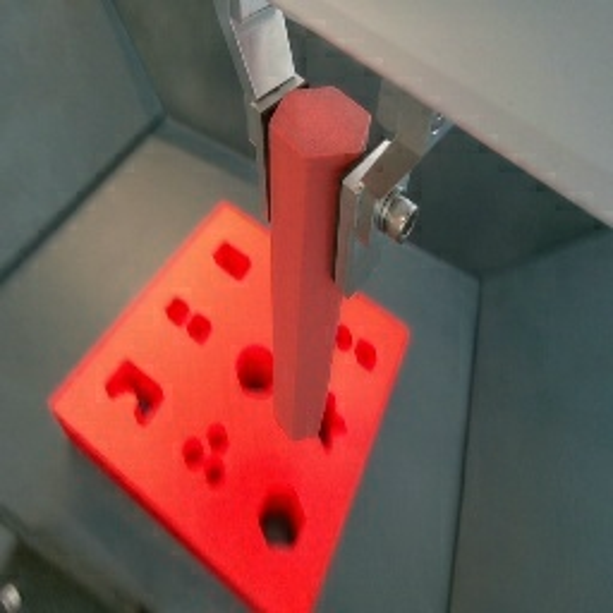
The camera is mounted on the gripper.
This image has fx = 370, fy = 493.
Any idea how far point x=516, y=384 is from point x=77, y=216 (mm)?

511 millimetres

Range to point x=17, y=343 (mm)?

360 millimetres

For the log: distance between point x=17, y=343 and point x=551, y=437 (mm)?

503 millimetres

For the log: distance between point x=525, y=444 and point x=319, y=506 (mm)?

201 millimetres

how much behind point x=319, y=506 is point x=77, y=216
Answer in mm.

159 millimetres

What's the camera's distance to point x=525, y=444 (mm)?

341 millimetres

